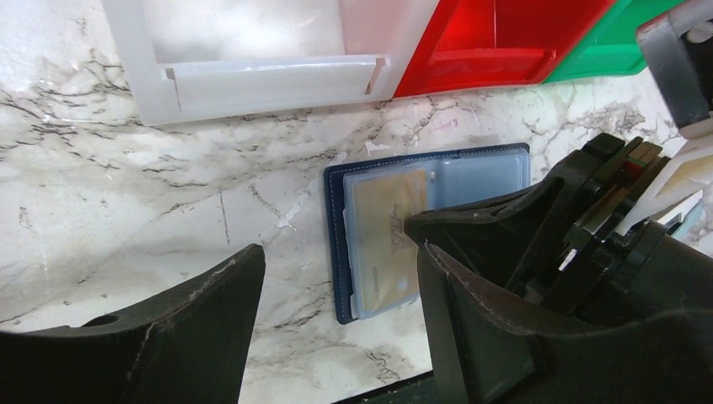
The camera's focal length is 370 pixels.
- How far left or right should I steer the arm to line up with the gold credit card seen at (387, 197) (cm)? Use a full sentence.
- The lateral shift required before the jaws line up with the gold credit card seen at (387, 197) is 2.5 centimetres to the right.
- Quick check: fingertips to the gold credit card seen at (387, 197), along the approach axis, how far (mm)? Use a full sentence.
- The gripper's remaining advance to be level with the gold credit card seen at (387, 197) is 71 millimetres.
